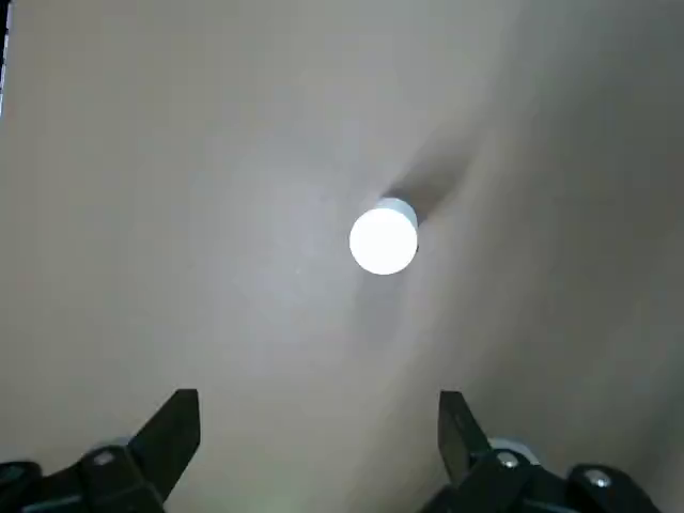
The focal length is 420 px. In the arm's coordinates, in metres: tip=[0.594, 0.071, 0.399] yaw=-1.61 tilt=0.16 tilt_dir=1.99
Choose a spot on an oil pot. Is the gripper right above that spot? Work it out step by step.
Oil pot: at (384, 238)
Going straight down, the gripper lands at: (374, 269)
Offset right in the image ≈ 0.008 m
Offset up in the image ≈ 0.028 m
Image right, in the arm's axes = (cos(yaw), sin(yaw)) = (cos(-1.61), sin(-1.61)) = (-0.039, -0.999)
Image up, in the arm's axes = (-sin(yaw), cos(yaw)) = (0.999, -0.039)
Move = offset right × image right + offset up × image up = 0.008 × (-0.039, -0.999) + 0.028 × (0.999, -0.039) = (0.028, -0.009) m
Goal = tip + move = (0.594, 0.071) + (0.028, -0.009) = (0.622, 0.062) m
Length of the move = √(0.028² + (-0.009)²) = 0.029 m
Lined up (within 0.02 m)? 0.029 ≥ 0.02, so no
